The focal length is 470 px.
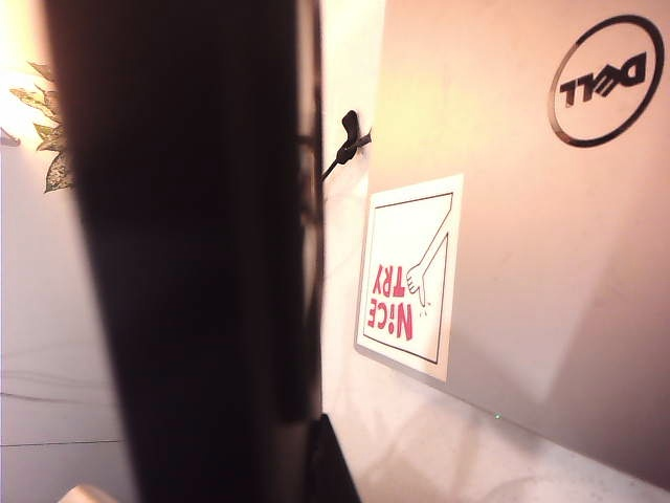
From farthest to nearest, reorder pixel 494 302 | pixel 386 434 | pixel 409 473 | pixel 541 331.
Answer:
pixel 386 434, pixel 409 473, pixel 494 302, pixel 541 331

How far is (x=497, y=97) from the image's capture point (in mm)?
192

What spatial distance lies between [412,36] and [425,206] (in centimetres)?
10.1

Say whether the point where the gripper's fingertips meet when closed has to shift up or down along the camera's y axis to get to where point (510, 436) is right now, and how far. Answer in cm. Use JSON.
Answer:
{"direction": "down", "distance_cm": 3.9}

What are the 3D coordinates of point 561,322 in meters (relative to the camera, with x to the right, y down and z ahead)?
(0.070, 0.023, 0.152)

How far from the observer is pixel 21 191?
2.954 ft

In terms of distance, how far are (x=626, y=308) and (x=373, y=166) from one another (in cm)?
18.4

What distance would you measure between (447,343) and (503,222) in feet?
0.191

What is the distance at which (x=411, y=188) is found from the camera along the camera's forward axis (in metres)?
0.246

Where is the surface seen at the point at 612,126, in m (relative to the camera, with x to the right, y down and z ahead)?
(0.081, -0.037, 0.142)

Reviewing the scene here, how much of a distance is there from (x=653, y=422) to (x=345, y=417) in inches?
9.46

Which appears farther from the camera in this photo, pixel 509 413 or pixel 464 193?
pixel 464 193

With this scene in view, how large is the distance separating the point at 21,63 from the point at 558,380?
101.1 centimetres

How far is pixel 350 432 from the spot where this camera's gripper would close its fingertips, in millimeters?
251

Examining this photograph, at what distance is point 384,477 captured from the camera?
0.925 ft

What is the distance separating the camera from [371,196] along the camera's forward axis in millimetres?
291

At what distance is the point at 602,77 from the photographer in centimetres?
14.8

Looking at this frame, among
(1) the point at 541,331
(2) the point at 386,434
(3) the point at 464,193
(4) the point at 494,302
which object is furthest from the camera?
(2) the point at 386,434

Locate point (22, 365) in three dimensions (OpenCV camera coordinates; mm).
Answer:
(-535, 193, 801)

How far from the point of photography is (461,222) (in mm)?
205

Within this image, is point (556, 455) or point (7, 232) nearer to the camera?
point (556, 455)

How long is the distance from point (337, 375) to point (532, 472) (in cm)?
19.0

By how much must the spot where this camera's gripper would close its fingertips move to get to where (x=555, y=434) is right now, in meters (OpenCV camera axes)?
(0.076, 0.021, 0.055)

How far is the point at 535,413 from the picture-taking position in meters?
0.158

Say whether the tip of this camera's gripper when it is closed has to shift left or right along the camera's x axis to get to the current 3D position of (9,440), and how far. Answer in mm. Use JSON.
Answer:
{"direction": "left", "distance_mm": 520}

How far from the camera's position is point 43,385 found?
2.631 ft

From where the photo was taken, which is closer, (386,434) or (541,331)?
(541,331)
